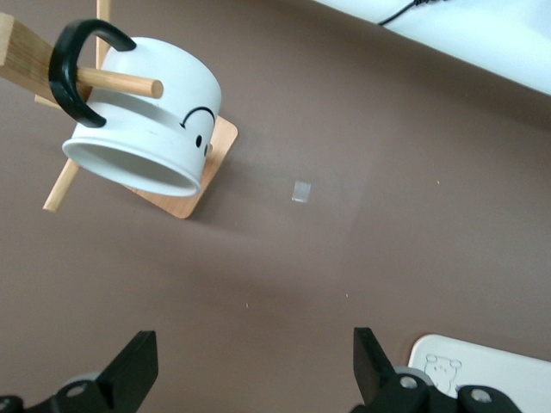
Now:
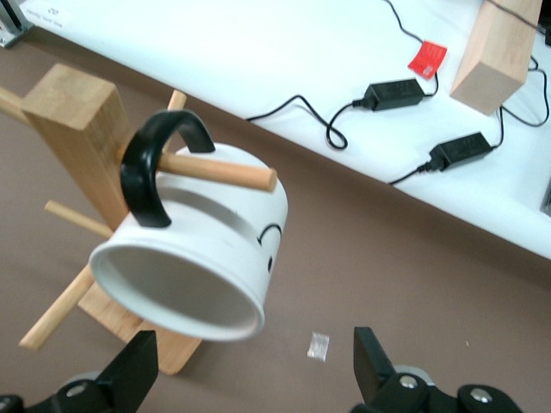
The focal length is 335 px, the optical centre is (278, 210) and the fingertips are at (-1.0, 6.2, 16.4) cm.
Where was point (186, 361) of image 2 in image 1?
[193, 208]
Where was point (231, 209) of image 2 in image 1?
[152, 103]
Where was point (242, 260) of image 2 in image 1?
[167, 144]
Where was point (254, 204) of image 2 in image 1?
[173, 95]
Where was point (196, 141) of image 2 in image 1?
[115, 42]
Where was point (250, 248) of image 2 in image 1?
[174, 133]
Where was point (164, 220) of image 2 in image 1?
[99, 121]
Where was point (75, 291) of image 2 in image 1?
[69, 171]
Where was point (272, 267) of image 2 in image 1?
[203, 143]
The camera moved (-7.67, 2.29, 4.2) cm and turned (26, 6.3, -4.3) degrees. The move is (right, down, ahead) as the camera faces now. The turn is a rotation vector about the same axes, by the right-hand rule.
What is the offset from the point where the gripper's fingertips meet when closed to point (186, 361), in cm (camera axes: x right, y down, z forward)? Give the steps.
Match in image 1: (193, 208)
Lens distortion: small
With the camera's turn undone = (193, 208) rotated by (-26, -6.3, 4.3) degrees = (135, 365)
Disparity in x = 135 - 186 = -51 px
Pixels from centre = 135 - 278 = -143 px
Depth = (focal length · move right - pixels from centre · move ahead) / disparity = (335 · (-7.67) - (-143) · 4.2) / (-51) = (-2569.45 - (-600.6)) / (-51) = -1968.85 / (-51) = 38.6 cm
Right of the camera ≈ -10.7 cm
Down from the camera ≈ 17.7 cm
Offset = (right, down, depth) - fingertips = (-10.7, 17.7, 38.6) - (-1.0, 6.2, 16.4) = (-9.7, 11.5, 22.2) cm
Between the fingers? no
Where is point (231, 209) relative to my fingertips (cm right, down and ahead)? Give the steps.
Match in image 1: (152, 103)
Lens distortion: small
With the camera's turn undone = (152, 103) rotated by (-26, -6.3, 4.3) degrees = (117, 247)
Disparity in x = 117 - 231 = -114 px
Pixels from centre = 117 - 278 = -161 px
Depth = (focal length · move right - pixels from centre · move ahead) / disparity = (335 · (-7.67) - (-161) · 4.2) / (-114) = (-2569.45 - (-676.2)) / (-114) = -1893.25 / (-114) = 16.6 cm
Right of the camera = (x - centre x) · depth / focal length = (231 - 278) · 16.6 / 335 = -2.3 cm
Down from the camera = (y - centre y) · depth / focal length = (209 - 210) · 16.6 / 335 = 0.0 cm
Offset = (right, down, depth) - fingertips = (-2.3, 0.0, 16.6) - (-1.0, 6.2, 16.4) = (-1.3, -6.2, 0.2) cm
Between the fingers? no
